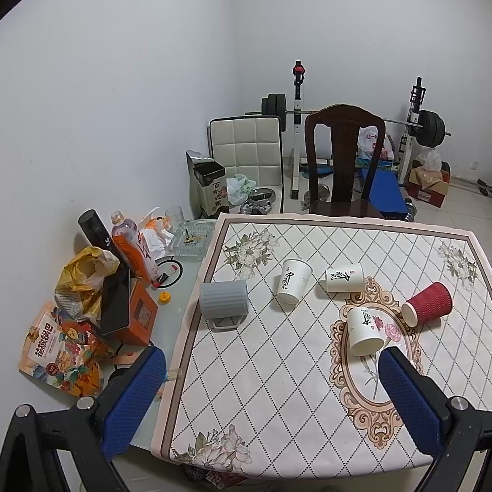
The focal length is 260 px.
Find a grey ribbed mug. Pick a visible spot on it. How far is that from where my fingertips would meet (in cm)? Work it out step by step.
Where the fingertips would meet: at (269, 340), depth ~ 13.1 cm
Grey ribbed mug: at (223, 302), depth ~ 54.7 cm
Forward = object depth - fingertip depth = 54.7 - 13.1 = 41.6 cm
Right of the fingertips ~ -9.9 cm
Down from the fingertips ~ 3.0 cm
Distance = sqrt(forward**2 + right**2 + down**2) = sqrt(41.6**2 + (-9.9)**2 + 3.0**2) = 42.9 cm
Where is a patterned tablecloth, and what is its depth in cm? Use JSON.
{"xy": [289, 386], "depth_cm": 49.1}
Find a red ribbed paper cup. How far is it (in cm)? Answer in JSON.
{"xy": [428, 302], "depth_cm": 51.0}
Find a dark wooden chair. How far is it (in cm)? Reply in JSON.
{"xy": [341, 163], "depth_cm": 125.2}
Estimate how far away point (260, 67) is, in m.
1.70
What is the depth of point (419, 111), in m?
1.60
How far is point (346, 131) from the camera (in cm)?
113.4
